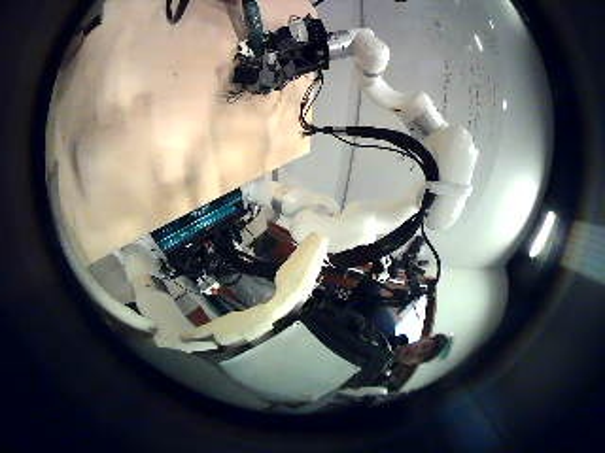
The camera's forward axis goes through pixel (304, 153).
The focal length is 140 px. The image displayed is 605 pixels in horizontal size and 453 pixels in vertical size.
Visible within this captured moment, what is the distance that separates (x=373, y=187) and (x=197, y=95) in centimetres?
126.0

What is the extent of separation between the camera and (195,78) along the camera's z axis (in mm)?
232

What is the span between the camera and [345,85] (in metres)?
1.07

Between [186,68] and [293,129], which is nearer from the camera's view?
[186,68]

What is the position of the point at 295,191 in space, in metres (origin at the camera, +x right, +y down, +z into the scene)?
(-0.027, 0.117, 0.426)

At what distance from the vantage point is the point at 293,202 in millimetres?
394

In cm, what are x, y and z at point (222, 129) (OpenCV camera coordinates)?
(-20.5, -6.0, 32.4)

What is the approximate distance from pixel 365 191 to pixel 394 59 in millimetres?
1093

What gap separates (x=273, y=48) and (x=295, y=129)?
1.234 feet

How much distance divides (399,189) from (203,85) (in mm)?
1310

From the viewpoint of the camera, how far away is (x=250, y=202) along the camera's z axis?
0.49 m

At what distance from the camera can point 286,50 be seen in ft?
0.93

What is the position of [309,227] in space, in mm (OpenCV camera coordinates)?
(10, 161, 288)

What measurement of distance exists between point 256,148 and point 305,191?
206 millimetres

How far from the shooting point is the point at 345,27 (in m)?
0.92

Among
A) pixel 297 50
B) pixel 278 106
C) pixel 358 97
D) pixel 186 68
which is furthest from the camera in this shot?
pixel 358 97

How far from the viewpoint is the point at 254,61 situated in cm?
29.1

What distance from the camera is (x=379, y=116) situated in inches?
39.06

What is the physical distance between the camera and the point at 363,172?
1.15 metres

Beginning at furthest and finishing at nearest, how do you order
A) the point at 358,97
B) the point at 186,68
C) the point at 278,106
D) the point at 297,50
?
the point at 358,97 > the point at 278,106 > the point at 297,50 > the point at 186,68

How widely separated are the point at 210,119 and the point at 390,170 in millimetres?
1171

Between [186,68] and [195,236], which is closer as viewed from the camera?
[186,68]

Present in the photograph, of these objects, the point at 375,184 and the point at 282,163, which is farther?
the point at 375,184
